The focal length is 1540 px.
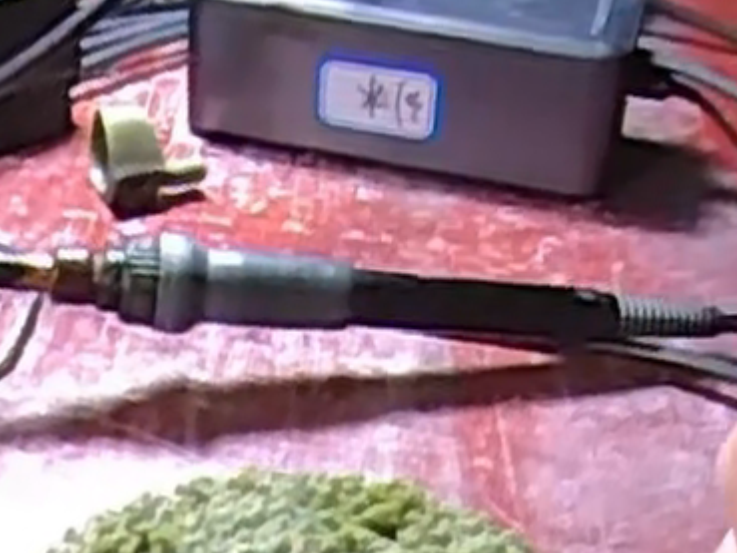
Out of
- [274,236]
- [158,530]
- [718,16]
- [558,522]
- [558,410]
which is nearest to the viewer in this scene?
[158,530]

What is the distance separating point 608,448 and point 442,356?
50mm

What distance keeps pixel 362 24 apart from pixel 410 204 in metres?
0.053

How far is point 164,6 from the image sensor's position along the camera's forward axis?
478mm

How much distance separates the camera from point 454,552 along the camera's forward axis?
0.250m

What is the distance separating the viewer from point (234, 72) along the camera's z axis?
0.460 meters

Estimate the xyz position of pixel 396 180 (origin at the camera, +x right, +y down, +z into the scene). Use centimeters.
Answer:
(0.8, -2.8, 45.6)

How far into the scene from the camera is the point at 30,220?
0.422 m

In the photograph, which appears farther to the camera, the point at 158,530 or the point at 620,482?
the point at 620,482

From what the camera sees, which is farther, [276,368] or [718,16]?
[718,16]

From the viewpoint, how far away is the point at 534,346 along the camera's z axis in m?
0.381

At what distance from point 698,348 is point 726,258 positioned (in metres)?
0.053

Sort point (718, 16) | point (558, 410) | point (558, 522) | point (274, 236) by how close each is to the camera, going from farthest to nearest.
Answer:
point (718, 16), point (274, 236), point (558, 410), point (558, 522)

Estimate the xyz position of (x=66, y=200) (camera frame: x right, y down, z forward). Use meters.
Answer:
(-0.085, -0.021, 0.434)

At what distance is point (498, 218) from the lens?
0.440 metres

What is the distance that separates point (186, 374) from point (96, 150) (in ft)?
0.316

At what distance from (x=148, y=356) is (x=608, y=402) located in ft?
0.365

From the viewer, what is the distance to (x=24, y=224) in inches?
16.52

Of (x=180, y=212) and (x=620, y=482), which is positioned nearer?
(x=620, y=482)

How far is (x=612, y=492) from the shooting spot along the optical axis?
1.112 feet

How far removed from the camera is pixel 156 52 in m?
0.497

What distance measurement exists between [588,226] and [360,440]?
123mm

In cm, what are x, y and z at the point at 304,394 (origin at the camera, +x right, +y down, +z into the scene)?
(-1.5, 2.8, 36.1)
